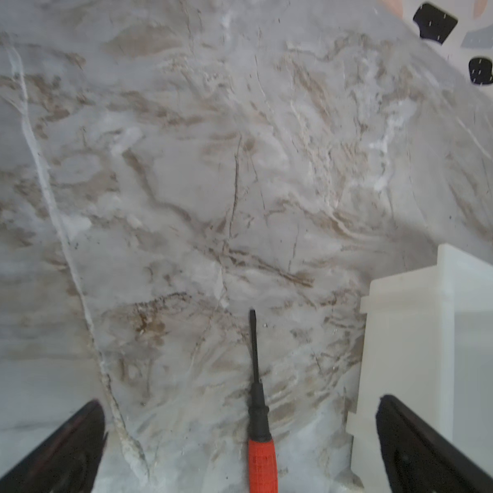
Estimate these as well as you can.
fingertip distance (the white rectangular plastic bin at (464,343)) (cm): 27
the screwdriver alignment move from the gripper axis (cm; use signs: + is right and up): (1, -11)
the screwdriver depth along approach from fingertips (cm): 4
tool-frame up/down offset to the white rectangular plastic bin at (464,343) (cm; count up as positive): -10
